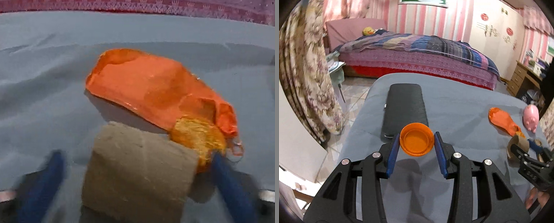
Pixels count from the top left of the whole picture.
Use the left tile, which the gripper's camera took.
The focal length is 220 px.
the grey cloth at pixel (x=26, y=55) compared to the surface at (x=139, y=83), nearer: The surface at (x=139, y=83).
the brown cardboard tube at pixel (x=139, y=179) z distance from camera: 11 cm.
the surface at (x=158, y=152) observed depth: 12 cm.
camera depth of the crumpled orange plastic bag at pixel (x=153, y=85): 19 cm.
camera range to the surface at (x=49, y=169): 10 cm.
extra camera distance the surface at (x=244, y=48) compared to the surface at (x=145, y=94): 5 cm.
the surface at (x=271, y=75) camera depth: 22 cm.
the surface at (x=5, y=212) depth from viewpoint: 7 cm.
